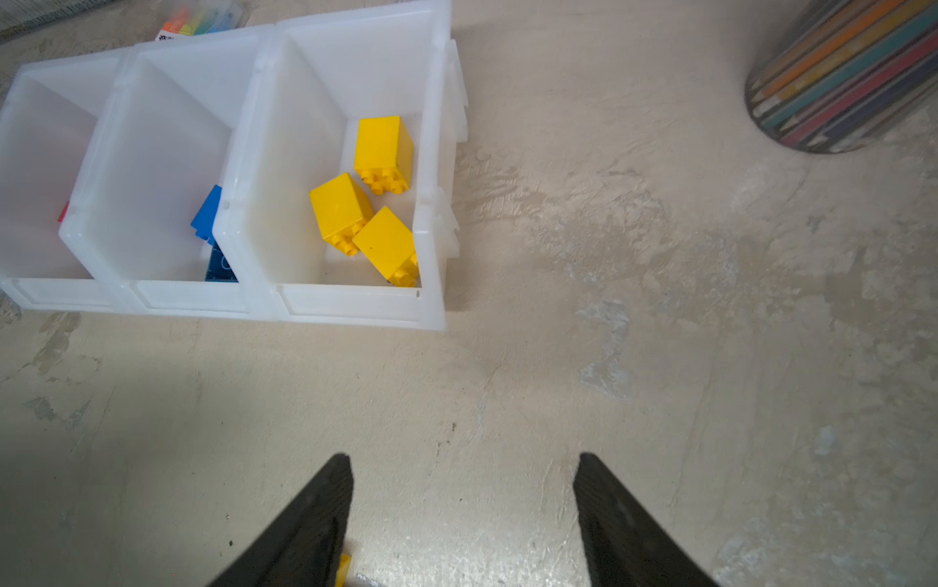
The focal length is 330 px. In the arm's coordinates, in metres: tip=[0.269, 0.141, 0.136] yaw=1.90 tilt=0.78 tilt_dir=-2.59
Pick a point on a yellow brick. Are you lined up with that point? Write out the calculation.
Yellow brick: at (386, 145)
Spot straight below the gripper: (501, 432)
Gap right in the picture ≈ -0.071 m
Gap up in the picture ≈ 0.180 m
Picture right, in the arm's axes = (cos(yaw), sin(yaw)) = (cos(1.90), sin(1.90)) = (-0.323, 0.946)
Picture up, in the arm's axes = (-sin(yaw), cos(yaw)) = (-0.946, -0.323)
Move = gap right × picture right + gap up × picture up = -0.071 × (-0.323, 0.946) + 0.180 × (-0.946, -0.323) = (-0.147, -0.125) m
Target = tip + move = (0.269, 0.141) + (-0.147, -0.125) = (0.122, 0.016) m
Distance to move = √((-0.147)² + (-0.125)²) = 0.193 m
Lined up (within 0.02 m)? 0.193 ≥ 0.02, so no
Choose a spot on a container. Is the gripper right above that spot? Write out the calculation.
Container: at (350, 66)
Spot straight below the gripper: (501, 432)
Gap right in the picture ≈ -0.093 m
Gap up in the picture ≈ 0.230 m
Picture right, in the arm's axes = (cos(yaw), sin(yaw)) = (cos(1.90), sin(1.90)) = (-0.323, 0.946)
Picture up, in the arm's axes = (-sin(yaw), cos(yaw)) = (-0.946, -0.323)
Move = gap right × picture right + gap up × picture up = -0.093 × (-0.323, 0.946) + 0.230 × (-0.946, -0.323) = (-0.188, -0.162) m
Target = tip + move = (0.269, 0.141) + (-0.188, -0.162) = (0.081, -0.021) m
Distance to move = √((-0.188)² + (-0.162)²) = 0.248 m
Lined up (within 0.02 m)? 0.248 ≥ 0.02, so no
